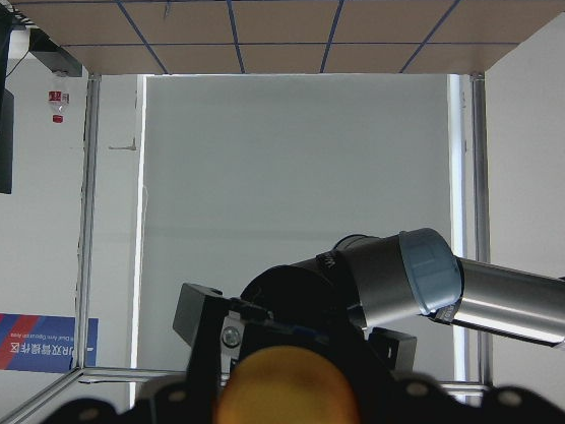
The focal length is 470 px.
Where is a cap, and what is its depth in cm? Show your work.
Pixel: (286, 387)
Opposite edges: (229, 384), (350, 384)
Apparent span = 350 - 229 = 121 px
True span ≈ 3.3 cm
Depth = focal length * true span / apparent span = 470 * 3.3 / 121 = 12.8 cm
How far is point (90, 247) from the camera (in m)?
1.441
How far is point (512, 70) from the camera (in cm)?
223.5
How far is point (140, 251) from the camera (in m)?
2.466
